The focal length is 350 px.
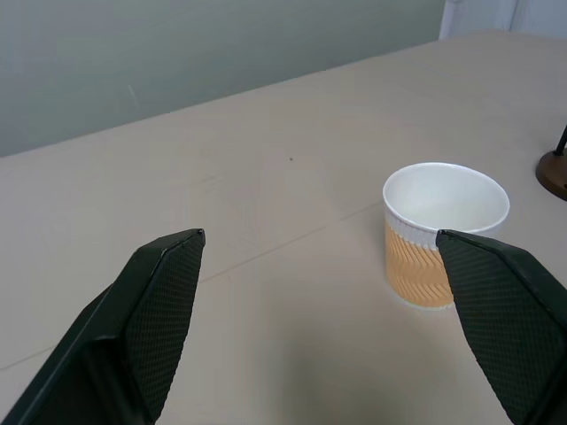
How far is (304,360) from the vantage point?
0.24m

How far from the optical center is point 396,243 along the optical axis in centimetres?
23.2

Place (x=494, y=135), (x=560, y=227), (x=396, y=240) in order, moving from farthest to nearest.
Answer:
(x=494, y=135), (x=560, y=227), (x=396, y=240)

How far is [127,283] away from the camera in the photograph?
6.7cm

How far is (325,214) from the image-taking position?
1.171 feet

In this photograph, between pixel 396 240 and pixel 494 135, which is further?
pixel 494 135

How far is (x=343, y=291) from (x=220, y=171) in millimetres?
244

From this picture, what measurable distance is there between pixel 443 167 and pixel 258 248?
0.568ft

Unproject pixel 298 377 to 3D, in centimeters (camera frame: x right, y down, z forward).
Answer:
(1.0, 10.9, 23.1)

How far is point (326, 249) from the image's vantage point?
0.32 m

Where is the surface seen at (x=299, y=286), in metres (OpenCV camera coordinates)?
(0.013, 0.060, 0.289)

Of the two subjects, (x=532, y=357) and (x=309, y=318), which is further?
(x=309, y=318)

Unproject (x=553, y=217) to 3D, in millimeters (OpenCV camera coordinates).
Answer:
(246, 3, 314)

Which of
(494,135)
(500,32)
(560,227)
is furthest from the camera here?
(500,32)

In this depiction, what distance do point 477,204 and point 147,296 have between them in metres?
0.23

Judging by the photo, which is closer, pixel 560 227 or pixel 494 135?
pixel 560 227

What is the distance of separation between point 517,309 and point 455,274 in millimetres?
26

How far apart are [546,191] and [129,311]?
0.41m

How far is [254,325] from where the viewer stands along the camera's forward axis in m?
0.27

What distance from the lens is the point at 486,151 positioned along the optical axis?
409 mm

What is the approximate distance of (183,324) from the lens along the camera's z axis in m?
0.08

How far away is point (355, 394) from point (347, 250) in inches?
4.97

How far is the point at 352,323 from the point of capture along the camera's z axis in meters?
0.26
